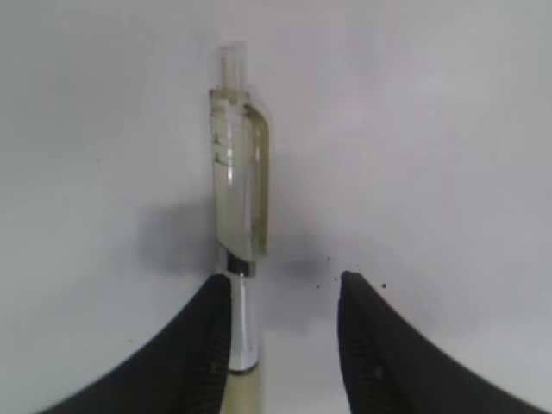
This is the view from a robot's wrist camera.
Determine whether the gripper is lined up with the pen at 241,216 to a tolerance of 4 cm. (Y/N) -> Y
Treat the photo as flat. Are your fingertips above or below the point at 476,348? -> above
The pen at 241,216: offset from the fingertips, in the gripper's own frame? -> 1.2 cm left, 2.4 cm up, 0.7 cm forward
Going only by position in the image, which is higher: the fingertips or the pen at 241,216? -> the pen at 241,216
